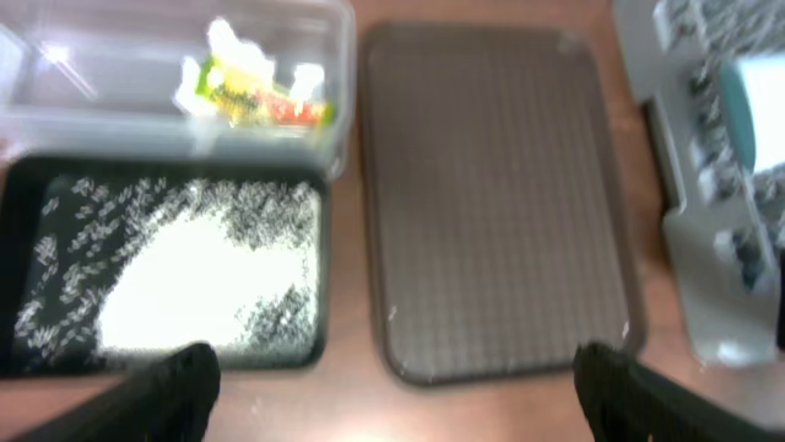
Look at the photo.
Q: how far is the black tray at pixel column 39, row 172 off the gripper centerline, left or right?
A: Left: 12.6 inches
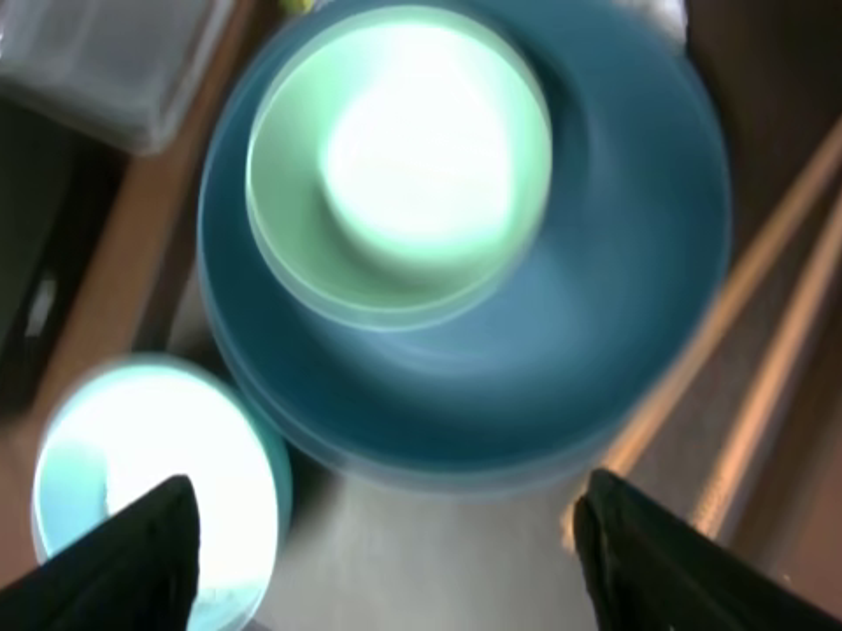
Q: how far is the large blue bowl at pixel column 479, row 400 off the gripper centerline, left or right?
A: Right: 1.7 inches
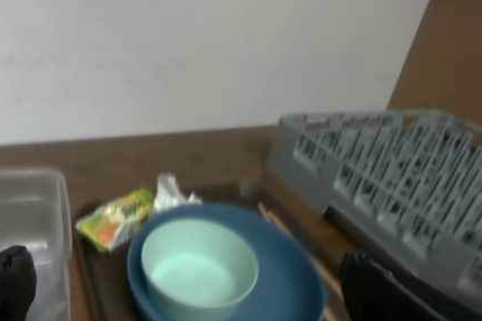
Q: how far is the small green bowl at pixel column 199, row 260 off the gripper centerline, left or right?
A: Right: 0.5 inches
